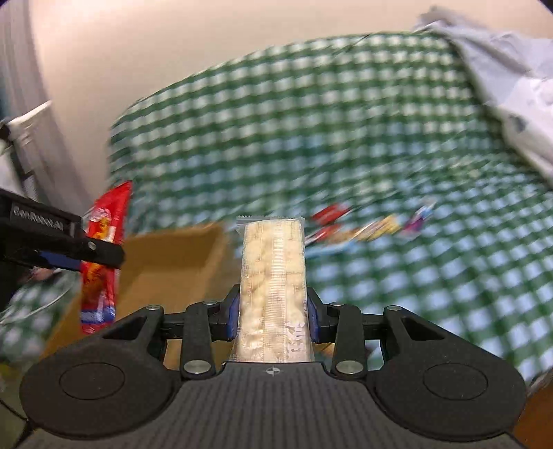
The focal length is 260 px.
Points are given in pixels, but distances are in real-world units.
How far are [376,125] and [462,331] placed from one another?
22.12 inches

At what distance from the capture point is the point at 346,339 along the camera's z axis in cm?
7.1

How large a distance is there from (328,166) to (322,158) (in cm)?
2.8

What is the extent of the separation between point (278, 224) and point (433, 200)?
1.806 feet

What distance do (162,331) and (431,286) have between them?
419mm

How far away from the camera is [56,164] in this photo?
80.7 centimetres

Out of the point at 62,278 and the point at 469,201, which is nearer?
the point at 62,278

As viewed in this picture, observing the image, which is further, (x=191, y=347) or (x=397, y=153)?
(x=397, y=153)

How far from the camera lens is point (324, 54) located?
1.937 feet

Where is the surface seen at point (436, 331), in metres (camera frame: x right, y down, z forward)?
(0.052, 0.032, 0.067)

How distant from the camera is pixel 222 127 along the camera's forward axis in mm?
685

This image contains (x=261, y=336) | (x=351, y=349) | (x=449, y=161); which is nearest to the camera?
(x=351, y=349)

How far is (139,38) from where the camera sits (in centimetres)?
63.6

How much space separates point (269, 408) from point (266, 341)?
6.8 cm

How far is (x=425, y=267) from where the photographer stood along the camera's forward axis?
0.40 m

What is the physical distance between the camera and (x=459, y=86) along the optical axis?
55.9 cm

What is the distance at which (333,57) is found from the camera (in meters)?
0.59

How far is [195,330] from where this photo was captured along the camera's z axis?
0.07m

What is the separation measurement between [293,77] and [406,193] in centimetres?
43.3

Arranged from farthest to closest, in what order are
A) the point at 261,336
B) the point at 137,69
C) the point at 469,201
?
the point at 137,69, the point at 469,201, the point at 261,336

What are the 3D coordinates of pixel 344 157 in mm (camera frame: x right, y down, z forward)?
(192, -198, 665)

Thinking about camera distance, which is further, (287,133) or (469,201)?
(287,133)

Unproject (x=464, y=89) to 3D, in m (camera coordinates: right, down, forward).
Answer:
(0.605, -0.449, 0.558)
